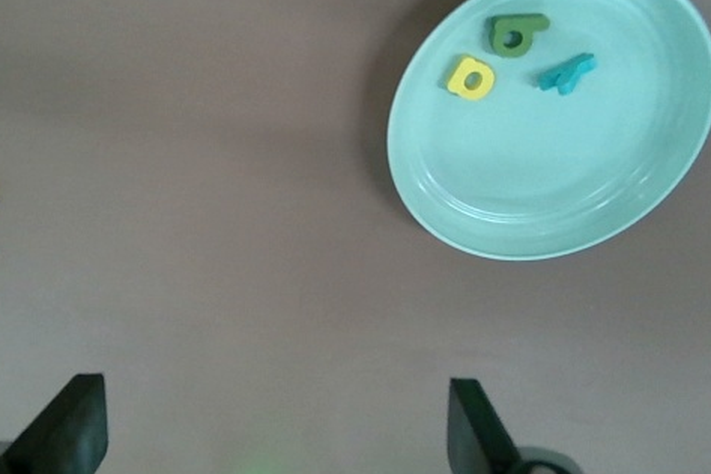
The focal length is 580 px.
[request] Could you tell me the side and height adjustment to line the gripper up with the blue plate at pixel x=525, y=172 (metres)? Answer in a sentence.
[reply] To center the blue plate on the tool axis, the gripper moves 0.151m to the right and 0.037m up.
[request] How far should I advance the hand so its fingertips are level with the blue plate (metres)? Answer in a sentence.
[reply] To be level with the blue plate, the gripper must still advance 0.232m.
